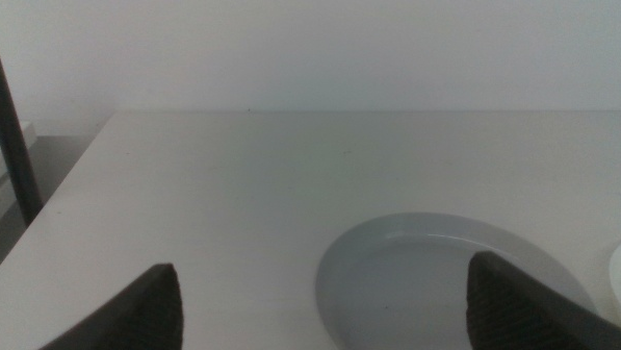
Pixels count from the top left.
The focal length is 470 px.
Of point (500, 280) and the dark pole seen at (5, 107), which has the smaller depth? point (500, 280)
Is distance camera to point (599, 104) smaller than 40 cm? no
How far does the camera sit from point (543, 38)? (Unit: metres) 0.578 m
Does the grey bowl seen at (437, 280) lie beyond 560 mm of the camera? no
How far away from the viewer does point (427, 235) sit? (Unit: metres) 0.388 m
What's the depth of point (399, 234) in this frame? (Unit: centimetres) 38.6 cm
